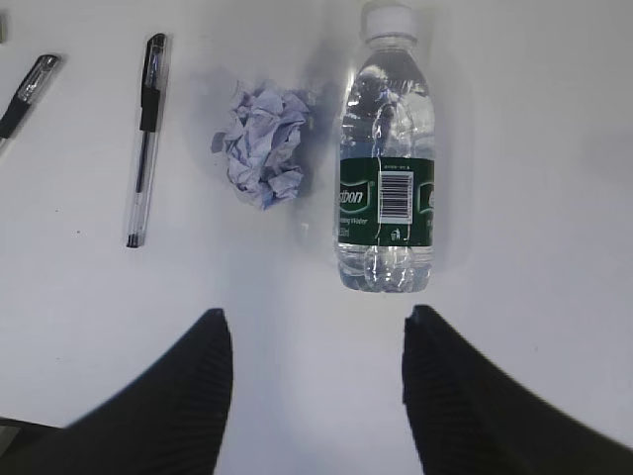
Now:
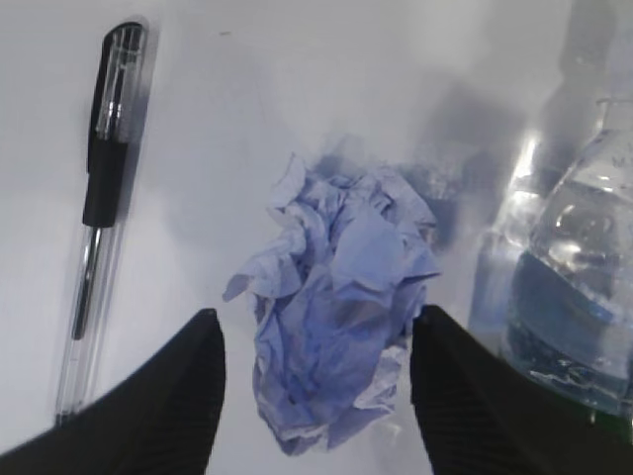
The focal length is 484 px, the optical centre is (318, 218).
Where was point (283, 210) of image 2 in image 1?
[236, 110]
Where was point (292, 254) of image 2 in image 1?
[240, 118]
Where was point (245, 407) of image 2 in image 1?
[227, 223]
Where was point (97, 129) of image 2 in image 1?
[145, 83]
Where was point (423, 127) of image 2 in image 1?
[301, 71]
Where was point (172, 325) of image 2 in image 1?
[186, 182]
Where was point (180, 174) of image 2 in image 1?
[186, 104]
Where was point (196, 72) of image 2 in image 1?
[191, 54]
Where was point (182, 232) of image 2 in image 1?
[189, 133]
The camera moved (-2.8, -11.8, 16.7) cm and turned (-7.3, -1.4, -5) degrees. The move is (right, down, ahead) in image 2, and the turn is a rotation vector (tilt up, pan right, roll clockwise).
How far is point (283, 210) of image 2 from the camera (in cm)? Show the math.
Same point in image 1: (236, 110)
Lens distortion: small
Without the rotation = (236, 110) rotated by (7.3, 1.4, 5) degrees = (258, 37)
Shift in y = 37 − 210 = -173 px
Pixels from centre = 37 − 218 = -181 px
Depth = (focal length × move down − pixels from centre × move ahead) ÷ shift = (484 × (-11.8) − (-181) × 16.7) ÷ (-173) = (-5711.2 − (-3022.7)) ÷ (-173) = -2688.5 ÷ (-173) = 15.5 cm
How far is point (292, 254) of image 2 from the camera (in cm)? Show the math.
Same point in image 1: (240, 118)
Lens distortion: small
Without the rotation = (240, 118) rotated by (7.3, 1.4, 5) degrees = (262, 46)
Shift in y = 46 − 254 = -208 px
Pixels from centre = 46 − 218 = -172 px
Depth = (focal length × move down − pixels from centre × move ahead) ÷ shift = (484 × (-11.8) − (-172) × 16.7) ÷ (-208) = (-5711.2 − (-2872.4)) ÷ (-208) = -2838.8 ÷ (-208) = 13.6 cm
